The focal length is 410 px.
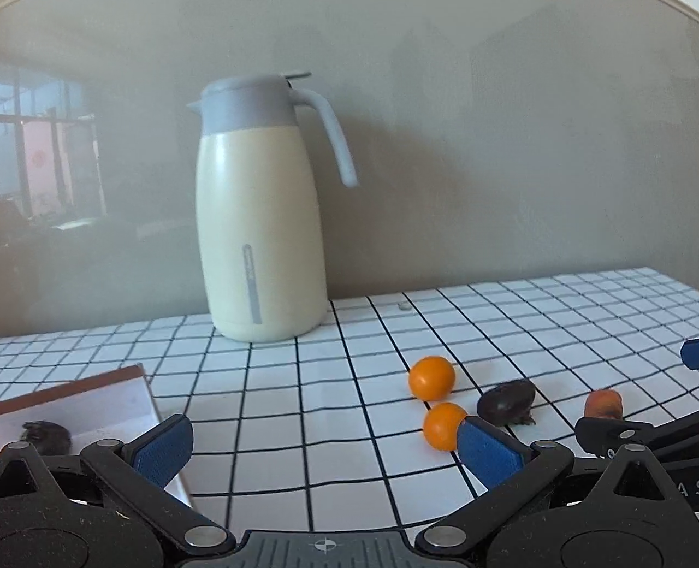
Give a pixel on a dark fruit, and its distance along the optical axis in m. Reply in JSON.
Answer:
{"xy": [48, 435], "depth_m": 0.218}

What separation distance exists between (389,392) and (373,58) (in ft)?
1.361

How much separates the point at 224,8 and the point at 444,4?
0.297m

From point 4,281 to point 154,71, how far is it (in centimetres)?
39.3

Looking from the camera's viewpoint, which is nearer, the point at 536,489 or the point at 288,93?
the point at 536,489

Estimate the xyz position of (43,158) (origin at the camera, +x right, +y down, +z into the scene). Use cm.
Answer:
(-42.6, -19.2, 44.1)

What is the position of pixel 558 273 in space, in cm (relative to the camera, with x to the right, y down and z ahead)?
(33.6, -2.3, 59.7)

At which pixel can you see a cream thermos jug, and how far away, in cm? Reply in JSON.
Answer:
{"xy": [258, 216], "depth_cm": 38.0}

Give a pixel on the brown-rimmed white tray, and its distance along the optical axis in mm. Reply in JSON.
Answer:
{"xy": [129, 380], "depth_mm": 277}

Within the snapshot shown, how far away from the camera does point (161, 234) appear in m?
0.498

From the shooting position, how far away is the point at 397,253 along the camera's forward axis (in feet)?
1.803

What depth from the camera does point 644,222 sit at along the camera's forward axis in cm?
59.3

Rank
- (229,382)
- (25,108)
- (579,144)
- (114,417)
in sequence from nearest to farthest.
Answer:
(114,417), (229,382), (25,108), (579,144)

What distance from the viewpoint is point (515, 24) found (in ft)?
1.584

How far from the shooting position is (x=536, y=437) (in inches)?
9.78

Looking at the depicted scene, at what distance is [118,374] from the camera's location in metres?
0.275

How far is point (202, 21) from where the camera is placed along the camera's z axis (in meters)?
0.432

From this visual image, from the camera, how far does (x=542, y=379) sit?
318 mm

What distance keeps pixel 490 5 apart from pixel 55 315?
2.595 feet

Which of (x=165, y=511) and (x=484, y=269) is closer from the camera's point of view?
(x=165, y=511)
